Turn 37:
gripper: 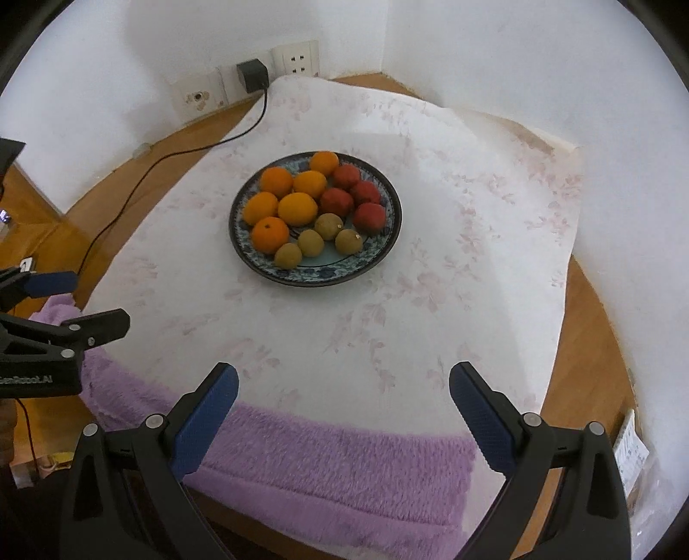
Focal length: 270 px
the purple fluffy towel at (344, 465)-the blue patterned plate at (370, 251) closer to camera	The purple fluffy towel
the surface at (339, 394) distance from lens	208mm
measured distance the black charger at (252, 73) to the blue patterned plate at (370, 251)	334mm
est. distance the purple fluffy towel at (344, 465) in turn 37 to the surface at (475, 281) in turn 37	214mm
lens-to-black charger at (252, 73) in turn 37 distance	280mm
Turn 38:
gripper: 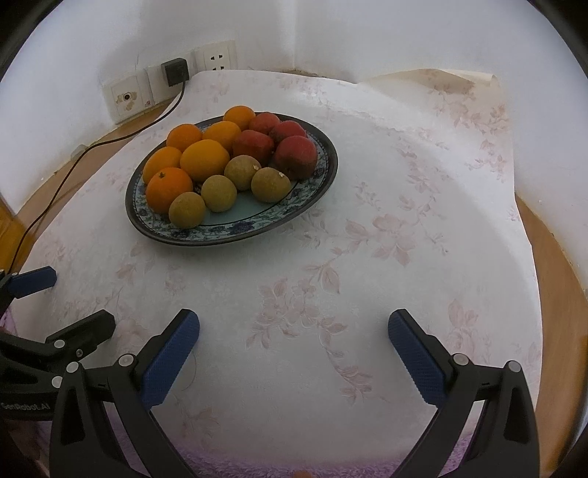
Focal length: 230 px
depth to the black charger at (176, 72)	243mm
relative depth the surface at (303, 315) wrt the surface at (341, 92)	-175mm
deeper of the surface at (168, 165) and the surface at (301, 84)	The surface at (301, 84)
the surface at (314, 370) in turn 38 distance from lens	98mm
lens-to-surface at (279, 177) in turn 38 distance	138mm
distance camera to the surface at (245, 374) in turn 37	211mm
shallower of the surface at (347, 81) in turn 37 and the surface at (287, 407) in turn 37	The surface at (287, 407) in turn 37
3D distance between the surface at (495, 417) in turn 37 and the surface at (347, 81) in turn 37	576mm
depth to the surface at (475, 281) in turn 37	251mm
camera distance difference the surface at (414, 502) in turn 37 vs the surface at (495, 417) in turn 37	96mm
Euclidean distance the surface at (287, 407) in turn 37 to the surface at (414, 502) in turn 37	139mm
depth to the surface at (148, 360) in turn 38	63mm
